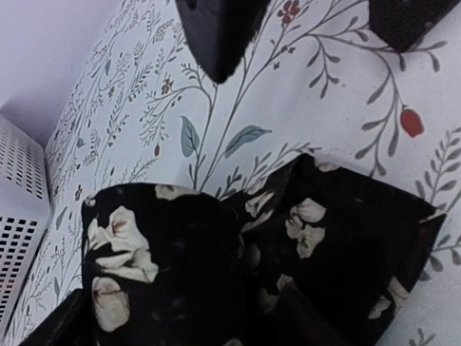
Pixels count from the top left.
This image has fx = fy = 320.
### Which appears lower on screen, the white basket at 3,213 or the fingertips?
In the photo, the fingertips appear lower than the white basket at 3,213.

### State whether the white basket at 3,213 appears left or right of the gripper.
Left, I think.

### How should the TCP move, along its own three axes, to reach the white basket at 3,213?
You'd move 185 mm left, 103 mm down and 168 mm forward.

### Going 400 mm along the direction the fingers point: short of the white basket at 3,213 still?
No

